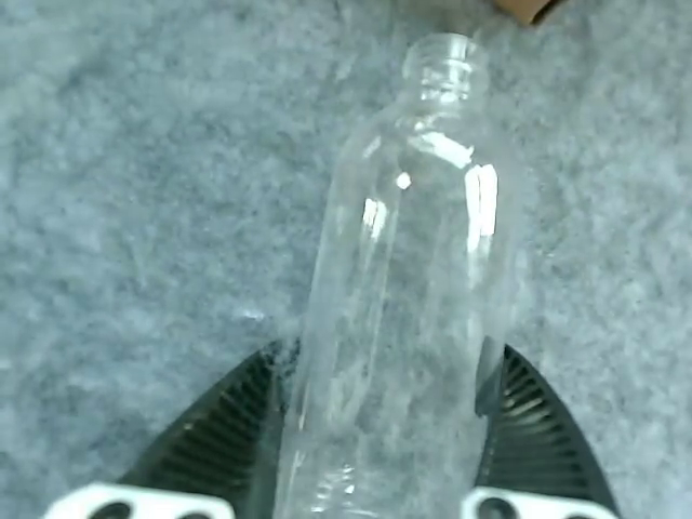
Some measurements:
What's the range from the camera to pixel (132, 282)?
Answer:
Approximately 11.4 centimetres.
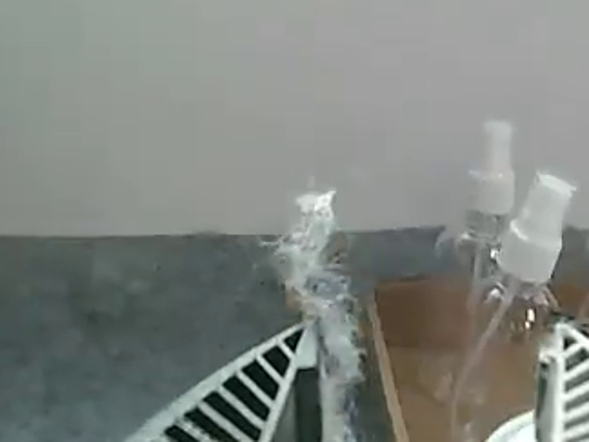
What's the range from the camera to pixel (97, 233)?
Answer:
Approximately 54.1 centimetres.
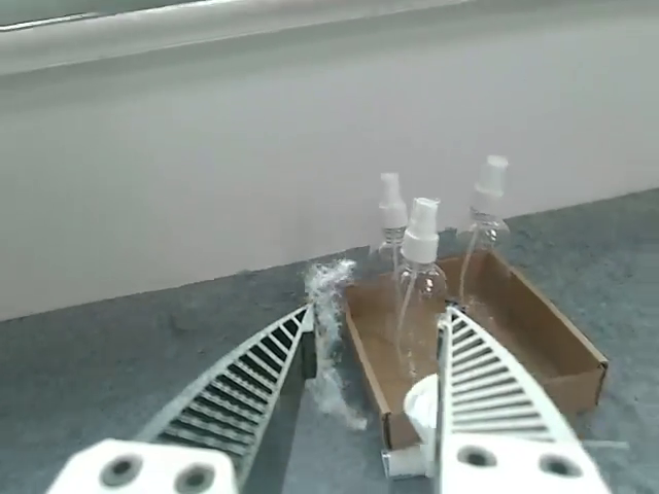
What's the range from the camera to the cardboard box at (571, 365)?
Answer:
Approximately 33.4 centimetres.
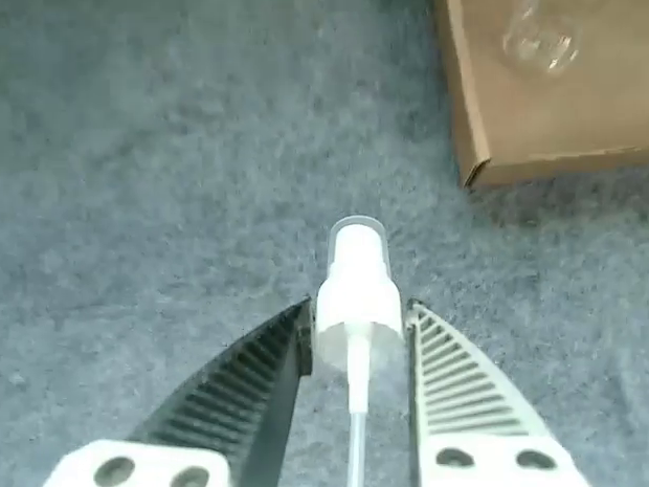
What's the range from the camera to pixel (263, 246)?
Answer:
Approximately 24.2 centimetres.
